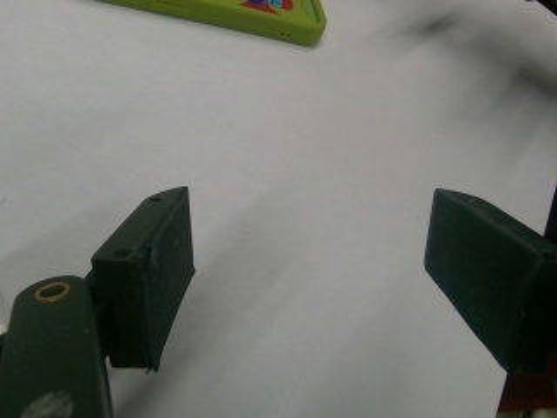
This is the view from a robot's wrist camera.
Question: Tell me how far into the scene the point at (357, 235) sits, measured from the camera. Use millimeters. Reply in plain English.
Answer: Depth: 175 mm.

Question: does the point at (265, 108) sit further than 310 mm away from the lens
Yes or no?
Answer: no

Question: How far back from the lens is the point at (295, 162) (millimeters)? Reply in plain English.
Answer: The point at (295, 162) sits about 184 mm away.

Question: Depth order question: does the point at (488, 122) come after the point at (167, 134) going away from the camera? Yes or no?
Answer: yes

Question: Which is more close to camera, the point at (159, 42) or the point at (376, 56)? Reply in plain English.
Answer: The point at (159, 42) is closer to the camera.

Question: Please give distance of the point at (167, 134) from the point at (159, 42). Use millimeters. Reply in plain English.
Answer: Just about 61 mm.

